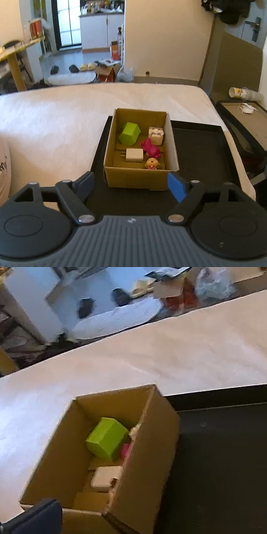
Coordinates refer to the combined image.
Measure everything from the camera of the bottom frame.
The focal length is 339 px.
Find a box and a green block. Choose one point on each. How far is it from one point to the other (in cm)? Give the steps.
Box: at (133, 484), depth ≈ 36.7 cm
Green block: at (107, 437), depth ≈ 47.9 cm
Difference in the image plane ≈ 6.8 cm
Depth difference = 47.9 - 36.7 = 11.2 cm
Distance = √(difference in the image plane² + depth difference²) = √(6.8² + 11.2²) = 13.1 cm
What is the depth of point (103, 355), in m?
0.762
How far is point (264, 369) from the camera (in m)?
0.501
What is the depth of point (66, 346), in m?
1.897
